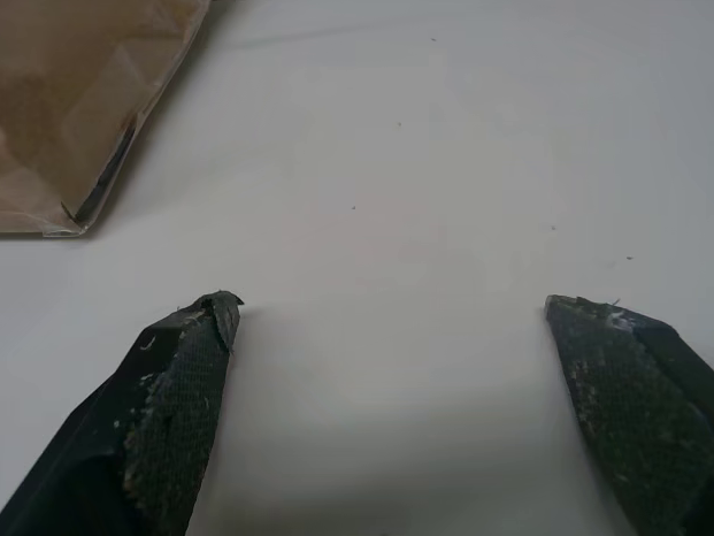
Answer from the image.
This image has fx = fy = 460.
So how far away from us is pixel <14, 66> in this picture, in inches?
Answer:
Pixel <14, 66> lies at roughly 4.5 in from the camera.
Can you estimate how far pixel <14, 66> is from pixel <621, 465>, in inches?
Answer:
A string stretched from pixel <621, 465> to pixel <14, 66> would measure 6.3 in.
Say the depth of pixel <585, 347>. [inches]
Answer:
In camera coordinates, pixel <585, 347> has a depth of 3.3 in.
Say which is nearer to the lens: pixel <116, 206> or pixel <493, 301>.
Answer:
Of pixel <116, 206> and pixel <493, 301>, nearest the camera position is pixel <493, 301>.
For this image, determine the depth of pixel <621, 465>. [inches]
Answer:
The z-distance from the camera to pixel <621, 465> is 2.9 in.
